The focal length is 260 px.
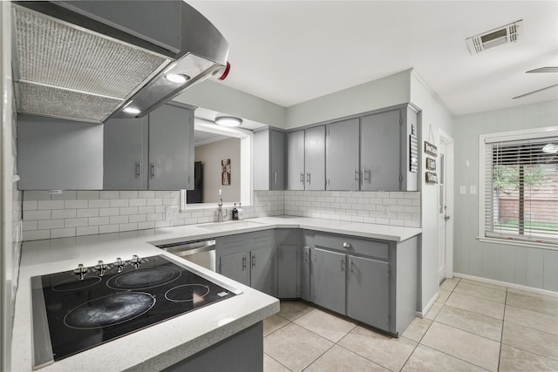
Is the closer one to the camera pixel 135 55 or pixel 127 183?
pixel 135 55

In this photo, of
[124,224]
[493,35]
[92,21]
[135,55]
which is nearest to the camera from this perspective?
[92,21]

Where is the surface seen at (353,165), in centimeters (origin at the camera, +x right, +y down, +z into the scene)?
(88, -24, 308)

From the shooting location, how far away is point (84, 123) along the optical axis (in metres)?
1.59

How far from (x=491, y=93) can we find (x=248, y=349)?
3.90 m

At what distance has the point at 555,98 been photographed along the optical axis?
10.8ft

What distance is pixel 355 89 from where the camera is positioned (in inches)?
120

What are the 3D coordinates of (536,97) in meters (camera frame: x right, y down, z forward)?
(3.21, -1.11, 3.26)

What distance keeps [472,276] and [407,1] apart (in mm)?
4024

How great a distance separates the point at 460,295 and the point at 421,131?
2.25 meters

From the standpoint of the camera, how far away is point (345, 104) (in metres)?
3.15

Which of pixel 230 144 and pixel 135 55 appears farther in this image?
pixel 230 144

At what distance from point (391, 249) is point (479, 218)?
2446 mm

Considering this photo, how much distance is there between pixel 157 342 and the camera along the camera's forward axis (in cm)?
74

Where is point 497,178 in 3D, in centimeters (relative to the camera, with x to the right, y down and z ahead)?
(316, -11, 379)

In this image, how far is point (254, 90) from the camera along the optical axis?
3232mm

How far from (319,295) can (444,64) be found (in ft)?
8.82

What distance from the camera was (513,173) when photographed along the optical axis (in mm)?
3666

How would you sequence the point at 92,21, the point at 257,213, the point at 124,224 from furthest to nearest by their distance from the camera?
the point at 257,213 → the point at 124,224 → the point at 92,21

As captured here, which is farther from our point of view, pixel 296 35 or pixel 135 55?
pixel 296 35

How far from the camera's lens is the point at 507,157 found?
3.72 metres

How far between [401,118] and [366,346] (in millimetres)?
2212

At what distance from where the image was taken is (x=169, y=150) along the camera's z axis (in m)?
2.54
